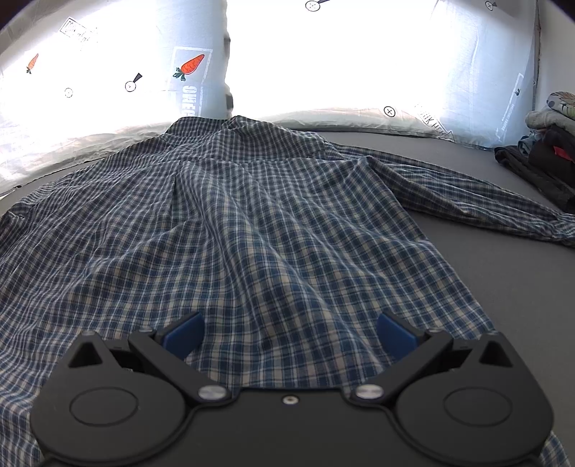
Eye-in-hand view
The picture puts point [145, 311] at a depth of 15.2 centimetres.
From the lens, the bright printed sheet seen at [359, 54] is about 43.8 centimetres away.
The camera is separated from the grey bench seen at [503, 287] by 17.1 centimetres.
